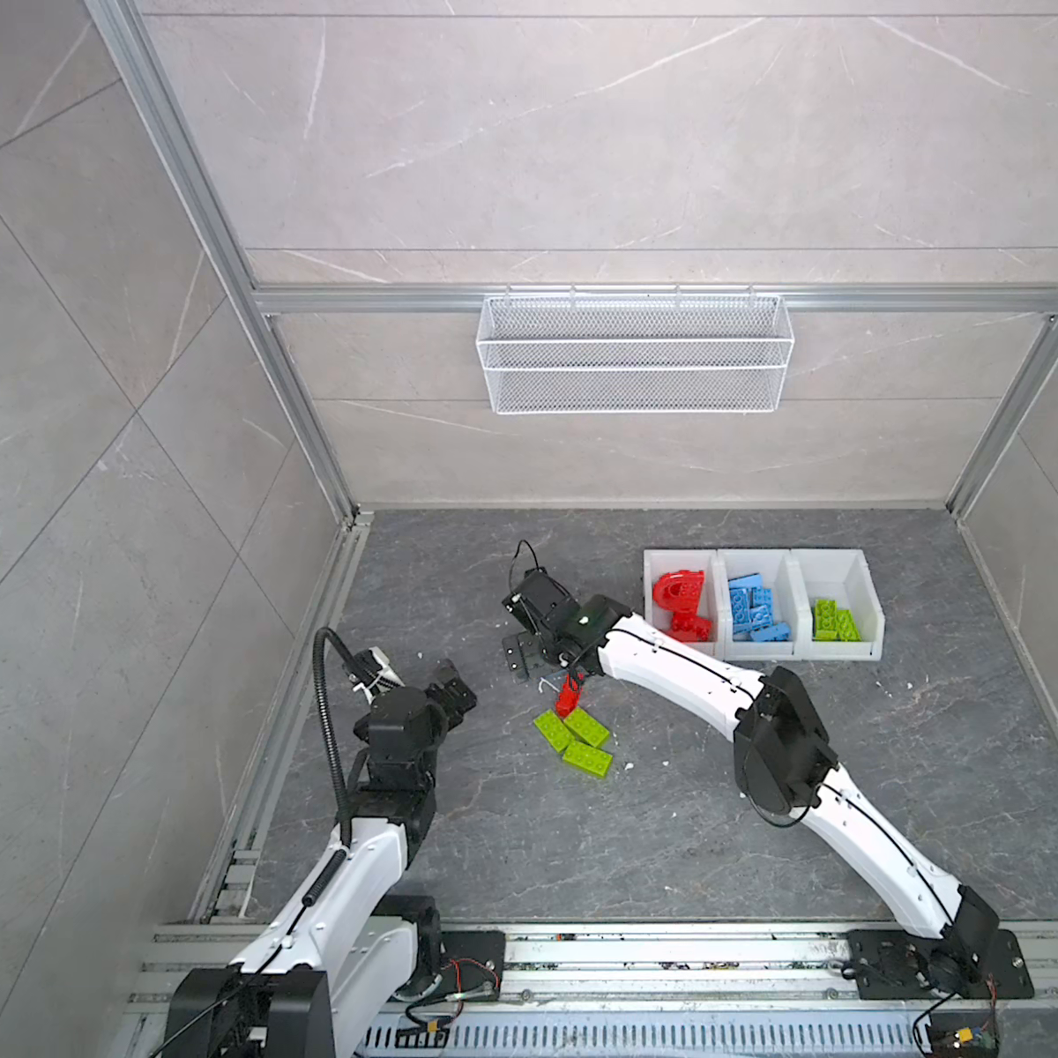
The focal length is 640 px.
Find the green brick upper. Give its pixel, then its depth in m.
(578, 720), 0.935 m
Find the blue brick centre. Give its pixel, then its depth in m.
(744, 614), 1.005 m
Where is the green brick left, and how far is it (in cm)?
(554, 729), 93.5 cm
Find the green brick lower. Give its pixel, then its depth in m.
(599, 763), 0.896 m
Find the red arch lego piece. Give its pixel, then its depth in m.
(679, 591), 1.045 m
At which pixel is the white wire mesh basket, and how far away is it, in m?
(729, 361), 0.899 m
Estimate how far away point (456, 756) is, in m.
0.918
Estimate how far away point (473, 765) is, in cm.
90.7
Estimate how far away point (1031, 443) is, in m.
1.084
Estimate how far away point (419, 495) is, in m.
1.251
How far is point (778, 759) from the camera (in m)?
0.614
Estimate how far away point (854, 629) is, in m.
1.045
